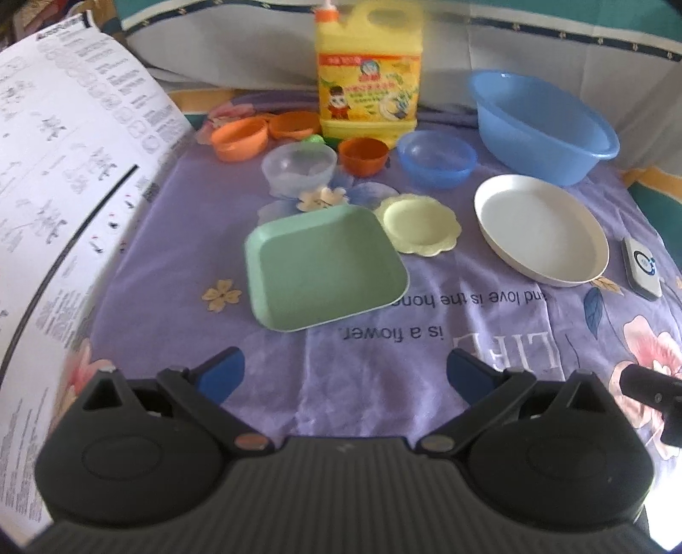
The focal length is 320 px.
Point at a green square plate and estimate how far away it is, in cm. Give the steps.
Pixel: (326, 266)
Opposite edges: (247, 286), (393, 246)
Size in the image = sqrt((393 - 247)**2 + (286 - 246)**2) = 151 px
True size ~ 14.3 cm
Distance from the camera = focal length * true size / size in the image = 320 * 14.3 / 151 = 30.3 cm
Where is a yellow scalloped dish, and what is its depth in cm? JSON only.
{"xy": [420, 224], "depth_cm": 34.1}
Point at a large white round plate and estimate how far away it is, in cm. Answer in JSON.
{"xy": [541, 230], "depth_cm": 33.3}
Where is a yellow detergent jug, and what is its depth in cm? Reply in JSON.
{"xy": [368, 73], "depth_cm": 36.7}
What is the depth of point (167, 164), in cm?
49.1
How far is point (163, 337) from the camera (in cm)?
26.2
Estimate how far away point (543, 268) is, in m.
0.296
